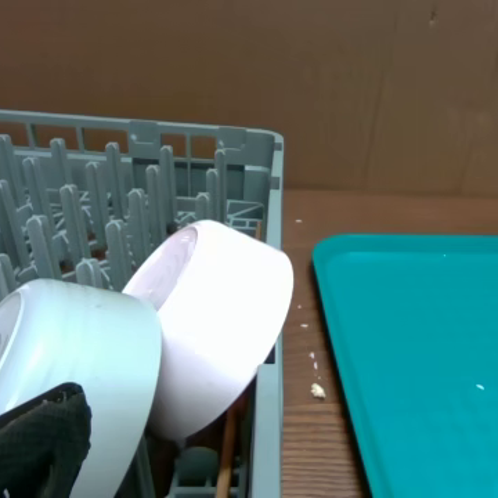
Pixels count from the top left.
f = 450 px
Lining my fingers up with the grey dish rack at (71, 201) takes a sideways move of 18.6 cm left.
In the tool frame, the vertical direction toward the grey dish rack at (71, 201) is down.
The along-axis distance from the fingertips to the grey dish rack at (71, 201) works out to 26.1 cm.
